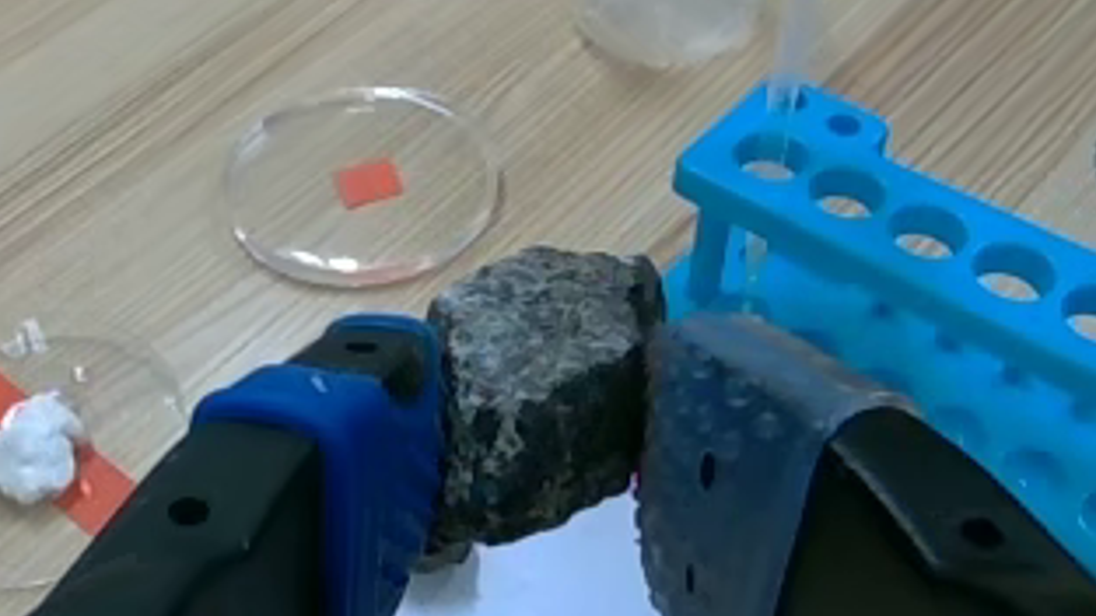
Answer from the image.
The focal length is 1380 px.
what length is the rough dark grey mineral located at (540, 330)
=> Probably 3.0 cm.
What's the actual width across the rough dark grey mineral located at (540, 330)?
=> Something like 2.1 cm.
